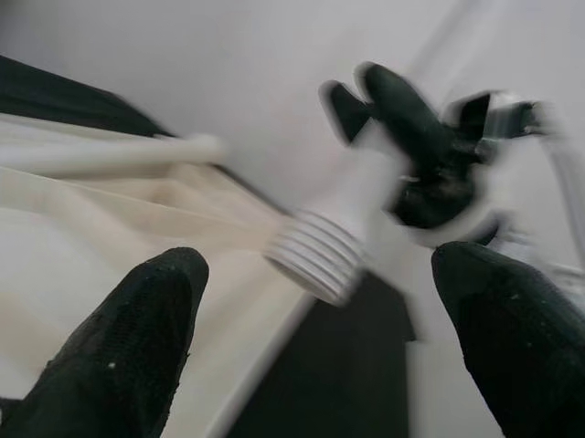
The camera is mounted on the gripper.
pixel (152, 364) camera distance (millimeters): 69
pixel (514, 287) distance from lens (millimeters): 70
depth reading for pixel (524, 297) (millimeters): 69
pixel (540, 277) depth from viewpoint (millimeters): 70
